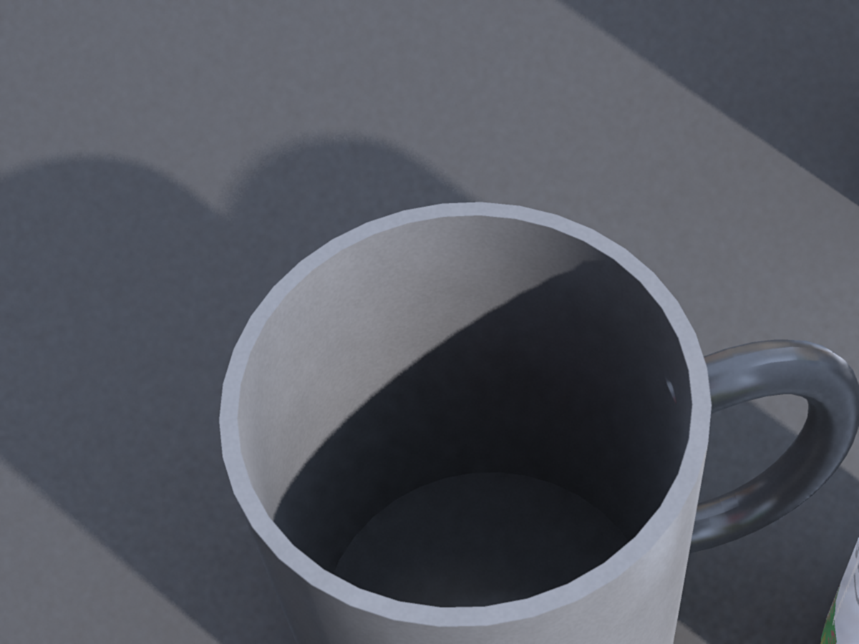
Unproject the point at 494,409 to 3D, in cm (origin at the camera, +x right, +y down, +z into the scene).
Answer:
(1.4, 1.9, 31.1)

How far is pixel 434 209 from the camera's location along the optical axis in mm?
256

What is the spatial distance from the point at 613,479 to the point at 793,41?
165mm

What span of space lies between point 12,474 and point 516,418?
12.8 cm

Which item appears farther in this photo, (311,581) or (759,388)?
(759,388)

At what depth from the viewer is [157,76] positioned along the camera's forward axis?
1.380 ft

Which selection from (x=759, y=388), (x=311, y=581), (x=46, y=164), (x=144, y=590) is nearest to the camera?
(x=311, y=581)

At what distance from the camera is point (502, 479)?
334mm

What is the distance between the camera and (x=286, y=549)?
0.22 metres

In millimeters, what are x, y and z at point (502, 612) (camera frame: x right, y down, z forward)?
(11, 43, 212)

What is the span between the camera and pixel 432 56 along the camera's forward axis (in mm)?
417

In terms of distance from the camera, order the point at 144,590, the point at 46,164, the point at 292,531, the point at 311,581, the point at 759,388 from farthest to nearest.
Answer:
1. the point at 46,164
2. the point at 144,590
3. the point at 292,531
4. the point at 759,388
5. the point at 311,581

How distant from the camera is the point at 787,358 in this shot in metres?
0.25

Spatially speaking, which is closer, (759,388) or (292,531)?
(759,388)

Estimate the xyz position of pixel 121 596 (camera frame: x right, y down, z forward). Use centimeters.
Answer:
(-7.1, 6.3, 32.9)

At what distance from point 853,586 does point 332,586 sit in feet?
0.35

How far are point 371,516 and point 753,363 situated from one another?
0.374 ft

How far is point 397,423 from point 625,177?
0.12 m

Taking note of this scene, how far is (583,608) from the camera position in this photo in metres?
0.22

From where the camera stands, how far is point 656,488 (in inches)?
11.19

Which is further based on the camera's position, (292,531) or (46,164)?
(46,164)

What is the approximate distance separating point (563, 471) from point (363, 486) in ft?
0.15

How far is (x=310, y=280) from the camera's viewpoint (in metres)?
0.25
